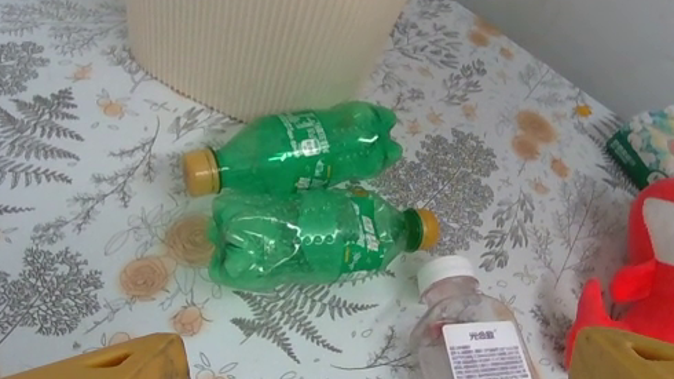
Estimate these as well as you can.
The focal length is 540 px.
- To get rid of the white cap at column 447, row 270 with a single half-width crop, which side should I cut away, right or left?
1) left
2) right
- 2
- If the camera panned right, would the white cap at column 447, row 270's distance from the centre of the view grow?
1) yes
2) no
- 2
